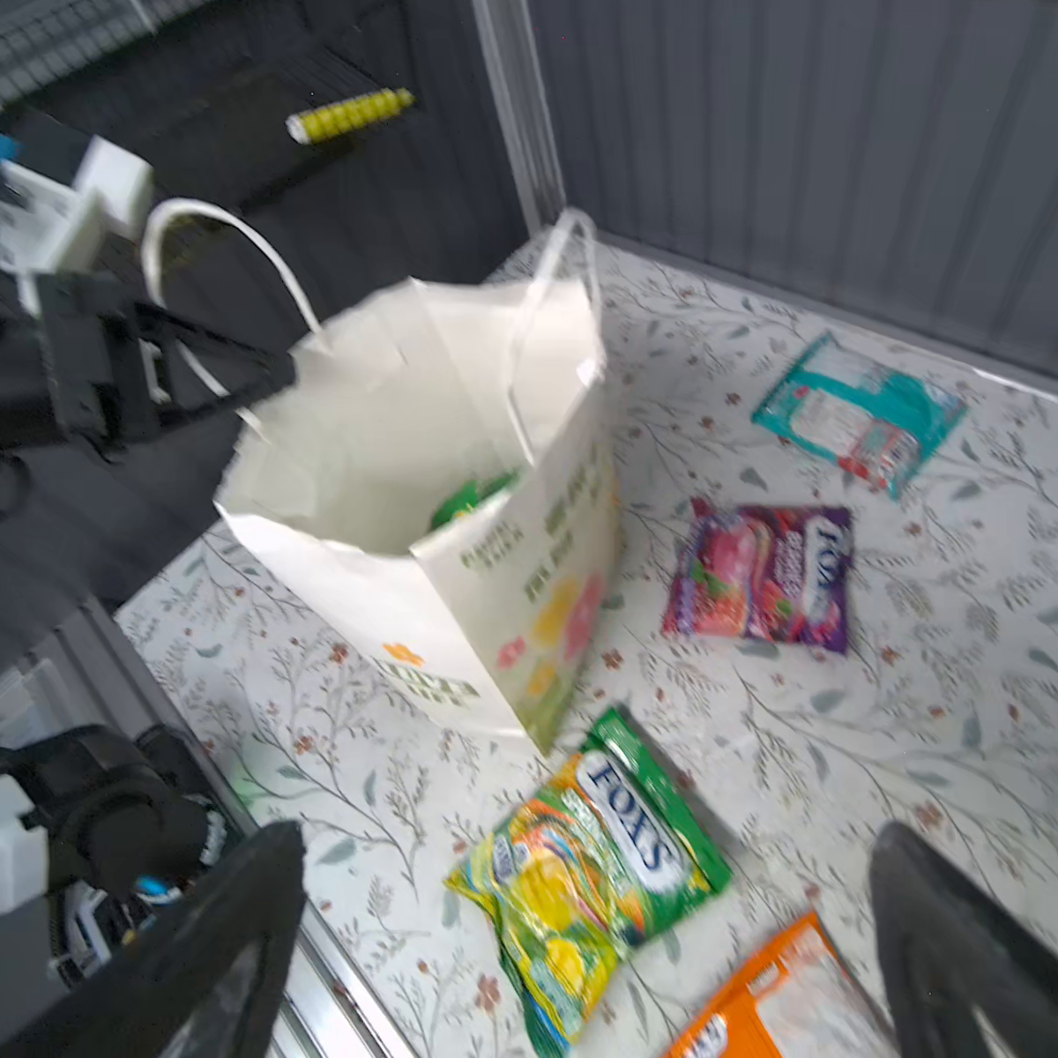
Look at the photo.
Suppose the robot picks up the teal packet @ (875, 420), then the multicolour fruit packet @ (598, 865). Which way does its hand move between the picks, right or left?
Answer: left
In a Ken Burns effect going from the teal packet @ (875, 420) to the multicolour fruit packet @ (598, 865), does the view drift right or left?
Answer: left
